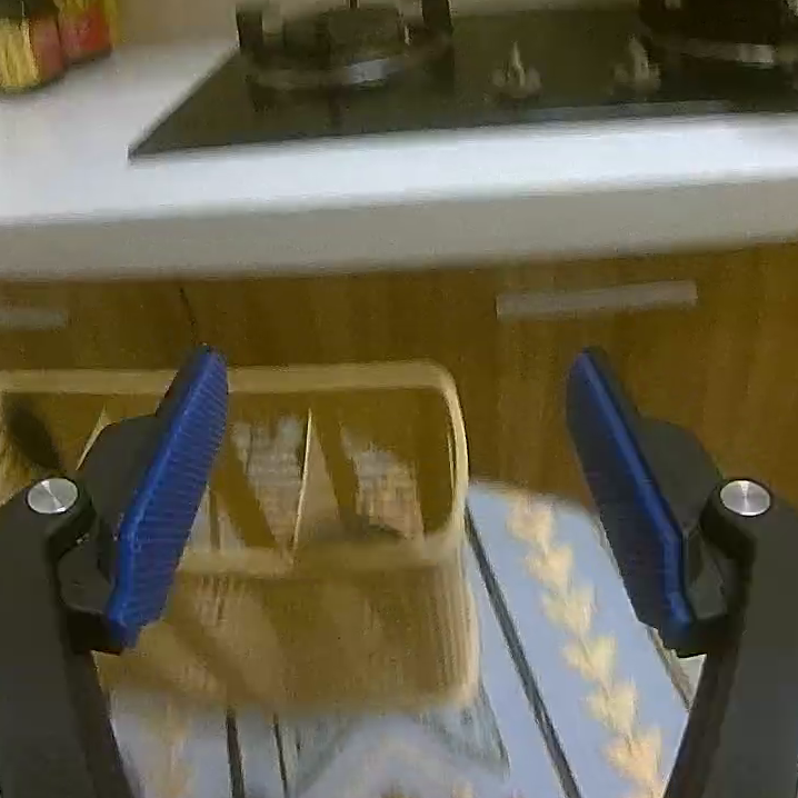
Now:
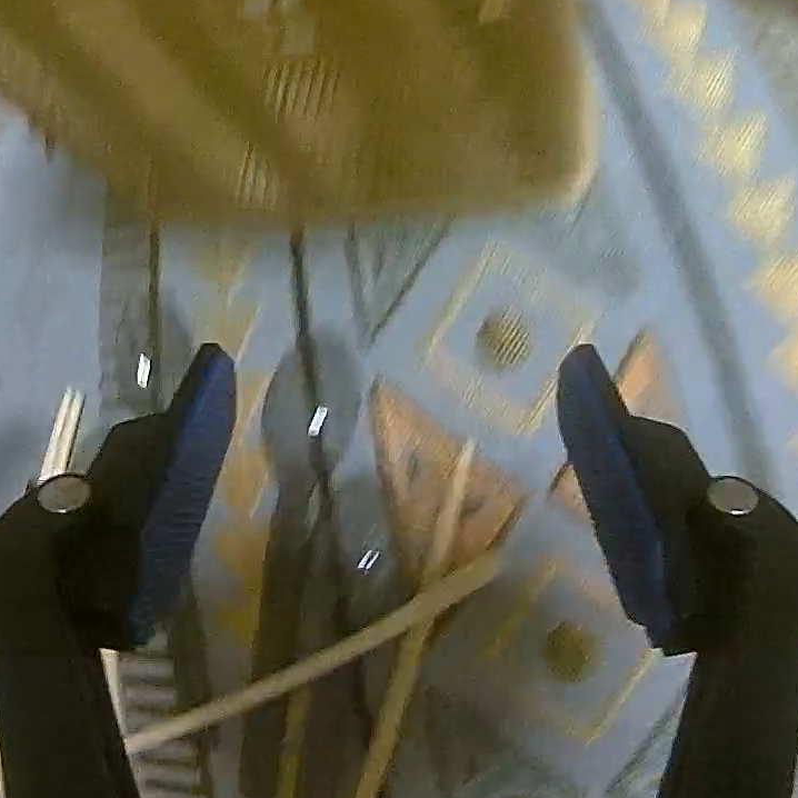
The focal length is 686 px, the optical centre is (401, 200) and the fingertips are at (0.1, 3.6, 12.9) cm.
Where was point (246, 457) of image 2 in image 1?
out of view
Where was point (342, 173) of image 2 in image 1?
[271, 684]
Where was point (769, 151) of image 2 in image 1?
[622, 658]
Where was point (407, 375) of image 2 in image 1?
out of view
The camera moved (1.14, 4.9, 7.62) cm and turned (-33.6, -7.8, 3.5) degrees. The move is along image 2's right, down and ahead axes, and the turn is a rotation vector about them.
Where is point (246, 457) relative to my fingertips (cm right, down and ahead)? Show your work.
Match in image 1: out of view, so can't triangulate
Depth by eye ~ 21.5 cm
Right of the camera ~ -5.2 cm
Down from the camera ~ 8.7 cm
From the fingertips = (right, down, depth) - fingertips = (-5.2, 8.7, 21.5) - (0.1, 3.6, 12.9) = (-5.3, 5.1, 8.6) cm
Is that point where the fingertips would close? no
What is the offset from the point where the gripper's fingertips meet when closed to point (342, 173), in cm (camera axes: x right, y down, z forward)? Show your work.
Match in image 1: (271, 684)
Lens distortion: too large to triangulate
Depth by eye ~ 22.1 cm
Right of the camera = (x - centre x) * depth / focal length = (342 - 401) * 22.1 / 686 = -1.9 cm
Down from the camera = (y - centre y) * depth / focal length = (173 - 200) * 22.1 / 686 = -0.9 cm
From the fingertips = (right, down, depth) - fingertips = (-1.9, -0.9, 22.1) - (0.1, 3.6, 12.9) = (-2.0, -4.5, 9.2) cm
Is that point where the fingertips would close? no
